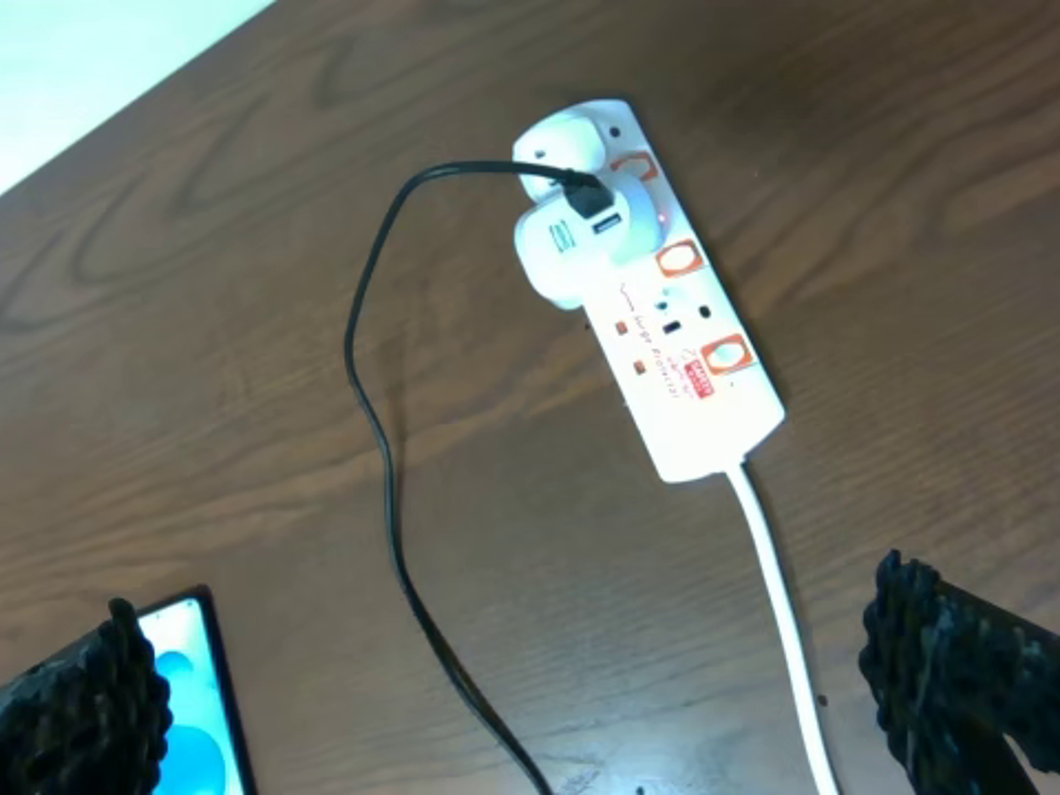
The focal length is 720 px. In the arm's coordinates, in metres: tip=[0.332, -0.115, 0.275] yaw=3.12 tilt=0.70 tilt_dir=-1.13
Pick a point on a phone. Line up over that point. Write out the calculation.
Phone: at (208, 760)
Spot straight below the gripper: (687, 565)
Gap right in the picture ≈ -0.289 m
Gap up in the picture ≈ -0.125 m
Picture right, in the arm's axes = (cos(yaw), sin(yaw)) = (cos(3.12), sin(3.12)) = (-1.000, 0.022)
Picture up, in the arm's axes = (-sin(yaw), cos(yaw)) = (-0.022, -1.000)
Move = gap right × picture right + gap up × picture up = -0.289 × (-1.000, 0.022) + (-0.125) × (-0.022, -1.000) = (0.292, 0.119) m
New position = tip + move = (0.332, -0.115) + (0.292, 0.119) = (0.624, 0.004) m
Distance to move = √(0.292² + 0.119²) = 0.315 m
Lined up already (within 0.02 m)? 0.315 ≥ 0.02, so no
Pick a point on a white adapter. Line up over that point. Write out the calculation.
White adapter: at (615, 261)
Spot straight below the gripper: (687, 565)
Gap right in the picture ≈ -0.021 m
Gap up in the picture ≈ 0.140 m
Picture right, in the arm's axes = (cos(yaw), sin(yaw)) = (cos(3.12), sin(3.12)) = (-1.000, 0.022)
Picture up, in the arm's axes = (-sin(yaw), cos(yaw)) = (-0.022, -1.000)
Move = gap right × picture right + gap up × picture up = -0.021 × (-1.000, 0.022) + 0.140 × (-0.022, -1.000) = (0.018, -0.140) m
New position = tip + move = (0.332, -0.115) + (0.018, -0.140) = (0.350, -0.255) m
Distance to move = √(0.018² + (-0.140)²) = 0.141 m
Lined up already (within 0.02 m)? 0.141 ≥ 0.02, so no
